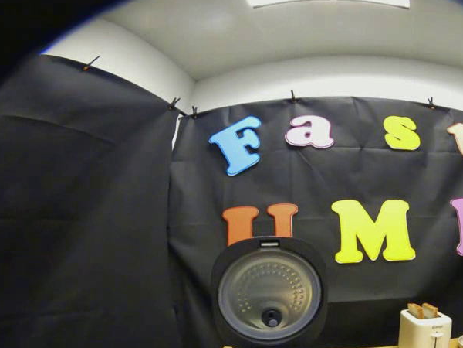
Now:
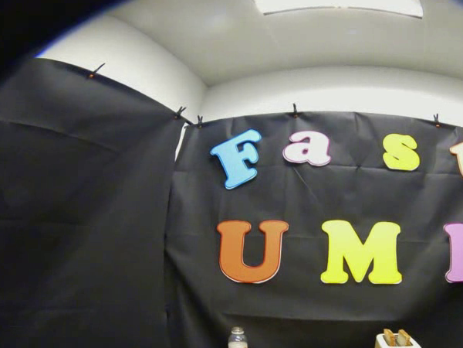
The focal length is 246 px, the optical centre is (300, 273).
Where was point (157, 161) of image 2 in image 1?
[154, 151]
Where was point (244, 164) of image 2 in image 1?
[245, 150]
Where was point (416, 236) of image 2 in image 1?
[425, 212]
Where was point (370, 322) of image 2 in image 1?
[389, 300]
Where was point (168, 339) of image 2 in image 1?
[179, 338]
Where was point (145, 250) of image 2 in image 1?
[148, 244]
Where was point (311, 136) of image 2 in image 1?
[312, 120]
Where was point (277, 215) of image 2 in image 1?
[285, 198]
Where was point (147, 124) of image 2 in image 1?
[142, 115]
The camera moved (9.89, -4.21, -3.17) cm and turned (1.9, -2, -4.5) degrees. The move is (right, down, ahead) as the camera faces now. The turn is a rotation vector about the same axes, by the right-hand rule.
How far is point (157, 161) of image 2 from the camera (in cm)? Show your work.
In image 1: (154, 151)
Lens distortion: too large to triangulate
Depth by eye ≈ 91.2 cm
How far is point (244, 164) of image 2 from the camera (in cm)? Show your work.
In image 1: (245, 150)
Lens distortion: too large to triangulate
Depth by eye ≈ 105.6 cm
